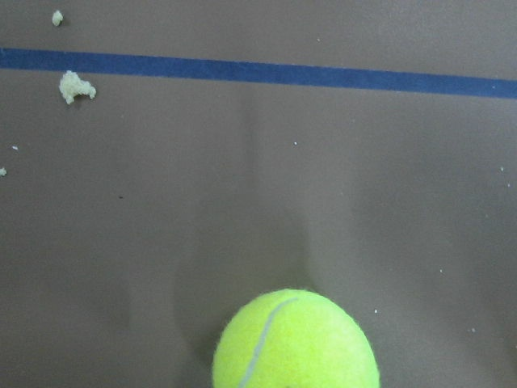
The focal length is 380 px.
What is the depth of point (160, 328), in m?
0.184
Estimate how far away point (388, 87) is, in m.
0.190
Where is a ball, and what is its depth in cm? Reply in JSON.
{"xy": [296, 343], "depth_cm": 13.4}
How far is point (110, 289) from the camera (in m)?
0.182
